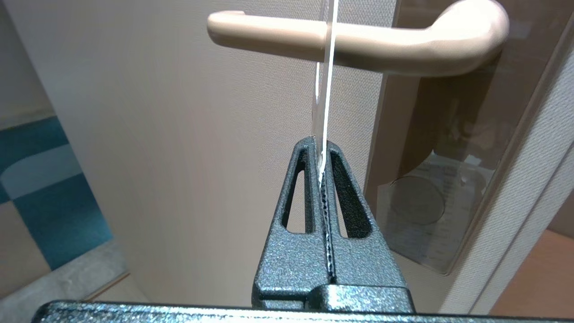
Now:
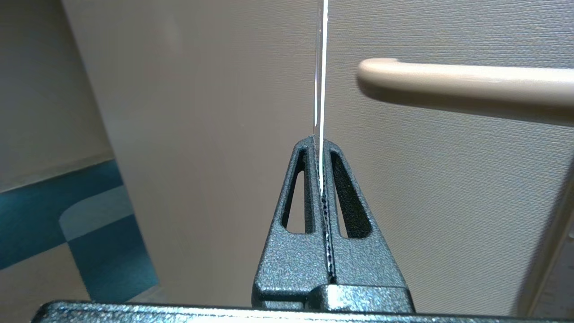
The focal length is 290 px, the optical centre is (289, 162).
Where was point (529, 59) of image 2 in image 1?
[350, 17]
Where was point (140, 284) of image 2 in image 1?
[95, 239]
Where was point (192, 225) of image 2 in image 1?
[133, 174]
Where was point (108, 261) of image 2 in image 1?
[59, 218]
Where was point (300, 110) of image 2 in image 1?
[206, 58]
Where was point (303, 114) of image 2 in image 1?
[209, 62]
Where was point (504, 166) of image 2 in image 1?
[345, 105]
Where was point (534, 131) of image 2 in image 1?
[359, 76]
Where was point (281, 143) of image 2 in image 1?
[196, 89]
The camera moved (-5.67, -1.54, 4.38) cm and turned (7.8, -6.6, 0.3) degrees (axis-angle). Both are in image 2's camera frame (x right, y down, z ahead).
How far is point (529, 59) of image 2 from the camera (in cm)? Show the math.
In image 1: (350, 17)
Lens distortion: small
Corrected for the turn = (350, 17) rotated by (-7.8, 6.6, -0.3) degrees = (381, 60)
Shift in x = 381 - 529 = -148 px
Pixels from centre = 381 - 289 = 92 px
Depth = (focal length * move right - pixels from centre * move ahead) / shift = (290 * (-5.67) - 92 * 4.38) / (-148) = (-1644.3 - 402.96) / (-148) = -2047.26 / (-148) = 13.8 cm
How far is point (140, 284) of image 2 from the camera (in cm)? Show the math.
In image 1: (95, 239)
Lens distortion: small
Corrected for the turn = (95, 239) rotated by (-7.8, 6.6, -0.3) degrees = (133, 277)
Shift in x = 133 - 140 = -7 px, too small to triangulate
Depth by eye ~ 125.8 cm
